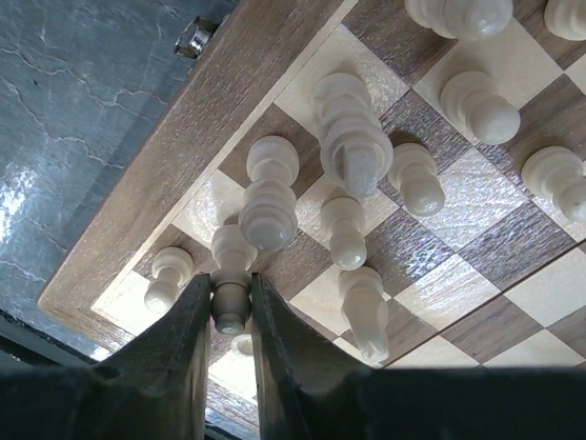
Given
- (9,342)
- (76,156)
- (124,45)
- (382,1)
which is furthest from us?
(9,342)

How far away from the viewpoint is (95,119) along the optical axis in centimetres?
17.4

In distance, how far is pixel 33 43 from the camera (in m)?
0.16

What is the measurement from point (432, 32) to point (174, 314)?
107mm

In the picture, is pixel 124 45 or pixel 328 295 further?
pixel 328 295

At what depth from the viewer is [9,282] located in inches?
8.65

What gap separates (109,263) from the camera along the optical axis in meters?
0.18

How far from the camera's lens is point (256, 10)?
13.3 centimetres

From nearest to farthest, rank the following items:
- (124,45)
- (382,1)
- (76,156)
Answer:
(382,1)
(124,45)
(76,156)

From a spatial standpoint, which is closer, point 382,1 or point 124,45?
point 382,1

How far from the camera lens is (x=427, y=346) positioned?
205 mm

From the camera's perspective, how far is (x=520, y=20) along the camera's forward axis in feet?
0.45

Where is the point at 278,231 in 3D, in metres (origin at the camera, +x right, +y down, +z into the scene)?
(-0.004, 0.003, 0.117)

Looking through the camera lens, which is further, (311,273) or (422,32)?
(311,273)

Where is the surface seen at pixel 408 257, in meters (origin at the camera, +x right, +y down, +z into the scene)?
(0.043, 0.014, 0.180)

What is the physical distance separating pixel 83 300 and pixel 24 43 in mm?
108

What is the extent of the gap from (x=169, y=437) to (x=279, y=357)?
0.03 m

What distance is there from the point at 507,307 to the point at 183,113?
14.8 cm

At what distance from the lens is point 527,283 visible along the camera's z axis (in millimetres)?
186

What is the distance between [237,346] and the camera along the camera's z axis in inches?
8.15

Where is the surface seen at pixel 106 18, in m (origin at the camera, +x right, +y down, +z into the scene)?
(-0.066, -0.072, 0.155)

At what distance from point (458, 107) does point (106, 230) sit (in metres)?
0.13

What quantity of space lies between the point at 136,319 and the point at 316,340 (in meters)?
0.13
